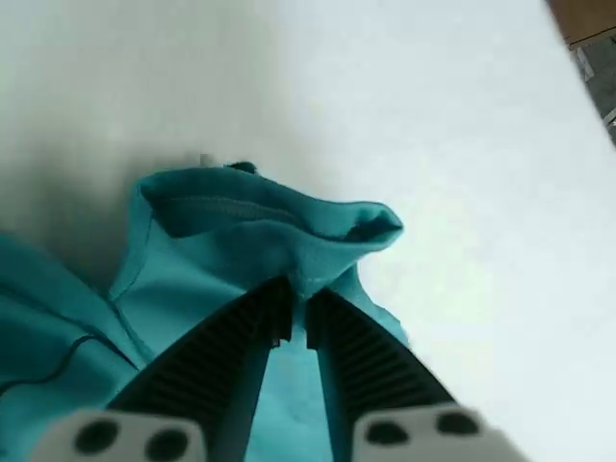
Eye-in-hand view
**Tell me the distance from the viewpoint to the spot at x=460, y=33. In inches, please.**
10.1 inches

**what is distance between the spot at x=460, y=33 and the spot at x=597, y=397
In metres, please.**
0.271 metres

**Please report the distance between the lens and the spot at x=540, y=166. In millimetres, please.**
281 millimetres

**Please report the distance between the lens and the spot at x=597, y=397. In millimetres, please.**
314 millimetres

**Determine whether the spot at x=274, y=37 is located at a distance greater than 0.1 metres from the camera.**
yes

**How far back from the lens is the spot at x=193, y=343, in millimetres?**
103 millimetres

